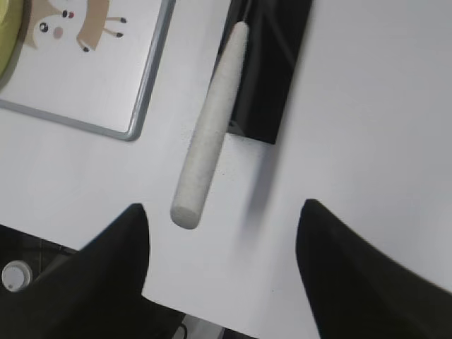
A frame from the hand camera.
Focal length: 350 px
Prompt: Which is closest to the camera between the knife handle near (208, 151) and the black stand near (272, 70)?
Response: the knife handle

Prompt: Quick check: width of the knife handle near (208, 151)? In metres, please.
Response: 0.018 m

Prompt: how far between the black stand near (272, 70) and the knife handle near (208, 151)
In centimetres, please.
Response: 17.0 cm

